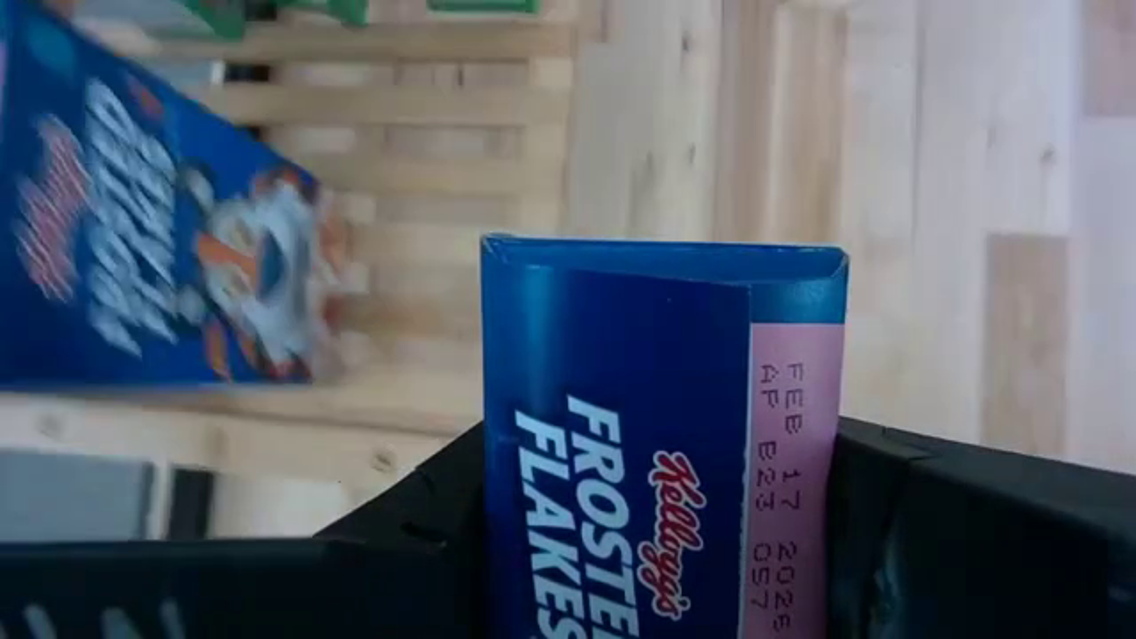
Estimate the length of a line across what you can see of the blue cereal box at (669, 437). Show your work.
Real span ≈ 4.1 cm
Endpoints: (487, 437), (833, 437)
Span in the image = 833 - 487 = 346 px
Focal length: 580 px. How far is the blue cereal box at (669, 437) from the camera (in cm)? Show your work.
Distance from the camera = focal length × real span / span in the image = 580 × 4.1 / 346 = 6.9 cm
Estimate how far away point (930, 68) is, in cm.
37.0
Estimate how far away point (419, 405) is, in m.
0.402
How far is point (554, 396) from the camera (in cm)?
6.6
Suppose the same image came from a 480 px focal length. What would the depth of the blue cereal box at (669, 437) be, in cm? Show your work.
Distance from the camera = focal length × real span / span in the image = 480 × 4.1 / 346 = 5.7 cm
